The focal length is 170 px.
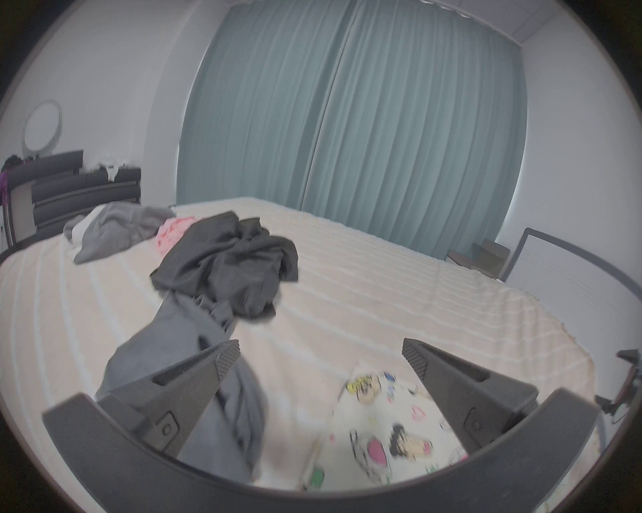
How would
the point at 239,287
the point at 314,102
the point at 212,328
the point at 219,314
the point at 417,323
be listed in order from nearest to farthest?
the point at 212,328 < the point at 219,314 < the point at 239,287 < the point at 417,323 < the point at 314,102

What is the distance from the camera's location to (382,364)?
0.228 m

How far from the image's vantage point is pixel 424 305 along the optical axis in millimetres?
417

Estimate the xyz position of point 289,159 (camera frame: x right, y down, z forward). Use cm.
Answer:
(-25.6, -79.2, 129.0)

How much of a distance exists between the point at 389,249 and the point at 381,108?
1076 mm

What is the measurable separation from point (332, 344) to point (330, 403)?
0.306 ft

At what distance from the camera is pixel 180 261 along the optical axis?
8.11 inches

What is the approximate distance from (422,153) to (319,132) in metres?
0.785

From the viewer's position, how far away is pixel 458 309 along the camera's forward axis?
1.410 feet

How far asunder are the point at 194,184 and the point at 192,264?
2060 mm

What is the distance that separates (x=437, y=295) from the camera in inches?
19.29

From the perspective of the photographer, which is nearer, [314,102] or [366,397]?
[366,397]

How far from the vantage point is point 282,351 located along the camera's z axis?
216mm

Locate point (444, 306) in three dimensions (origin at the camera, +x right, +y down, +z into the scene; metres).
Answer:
(0.365, 0.147, 0.432)

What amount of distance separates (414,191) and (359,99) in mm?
818

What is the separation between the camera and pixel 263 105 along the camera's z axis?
1.171 meters

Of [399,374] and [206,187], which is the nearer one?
[399,374]

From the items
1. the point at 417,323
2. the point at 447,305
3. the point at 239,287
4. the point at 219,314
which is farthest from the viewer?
the point at 447,305

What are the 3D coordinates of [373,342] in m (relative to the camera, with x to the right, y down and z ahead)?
(0.090, 0.147, 0.270)

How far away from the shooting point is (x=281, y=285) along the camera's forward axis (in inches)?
14.08

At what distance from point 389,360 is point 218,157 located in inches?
79.93

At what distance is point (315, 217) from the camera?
1.038 meters
